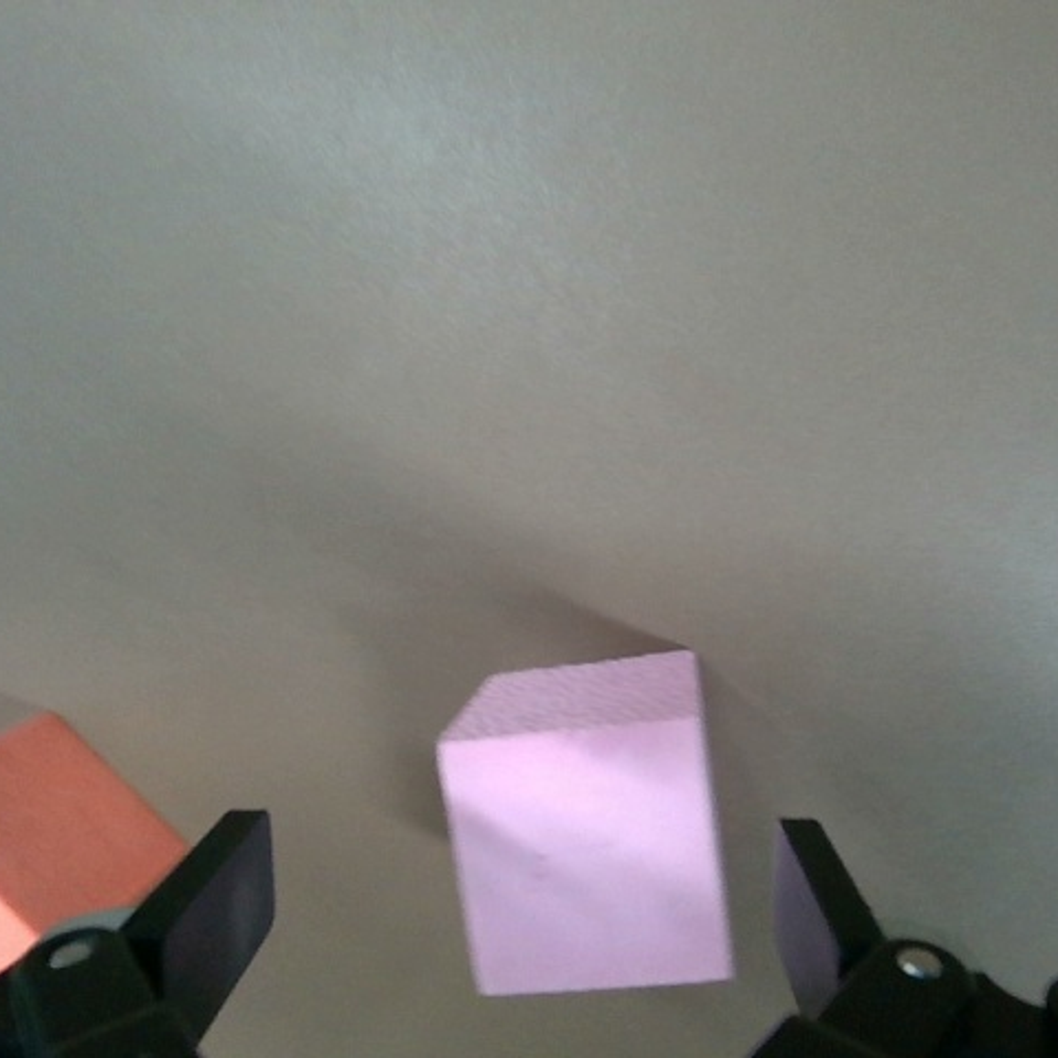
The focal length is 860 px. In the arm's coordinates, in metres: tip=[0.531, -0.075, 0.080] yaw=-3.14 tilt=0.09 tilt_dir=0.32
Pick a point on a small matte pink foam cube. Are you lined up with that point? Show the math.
Small matte pink foam cube: pixel (574, 770)
Going straight down, the gripper lands at: (543, 800)
Error right in the picture: about 0.007 m
Error up in the picture: about 0.008 m
Picture right, in the arm's axes = (cos(yaw), sin(yaw)) = (cos(-3.14), sin(-3.14)) = (-1.000, -0.002)
Picture up, in the arm's axes = (-sin(yaw), cos(yaw)) = (0.002, -1.000)
Move = error right * picture right + error up * picture up = 0.007 * (-1.000, -0.002) + 0.008 * (0.002, -1.000) = (-0.007, -0.008) m
New position = tip + move = (0.531, -0.075) + (-0.007, -0.008) = (0.524, -0.083) m
Distance to move = sqrt((-0.007)^2 + (-0.008)^2) = 0.011 m
Lined up (within 0.02 m)? 0.011 < 0.02, so yes
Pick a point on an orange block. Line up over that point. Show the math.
Orange block: pixel (14, 838)
Going straight down, the gripper lands at: (543, 800)
Error right in the picture: about -0.148 m
Error up in the picture: about -0.024 m
Picture right, in the arm's axes = (cos(yaw), sin(yaw)) = (cos(-3.14), sin(-3.14)) = (-1.000, -0.002)
Picture up, in the arm's axes = (-sin(yaw), cos(yaw)) = (0.002, -1.000)
Move = error right * picture right + error up * picture up = -0.148 * (-1.000, -0.002) + (-0.024) * (0.002, -1.000) = (0.148, 0.024) m
New position = tip + move = (0.531, -0.075) + (0.148, 0.024) = (0.679, -0.051) m
Distance to move = sqrt(0.148^2 + 0.024^2) = 0.150 m
Lined up to begin with (within 0.02 m)? 0.150 >= 0.02, so no
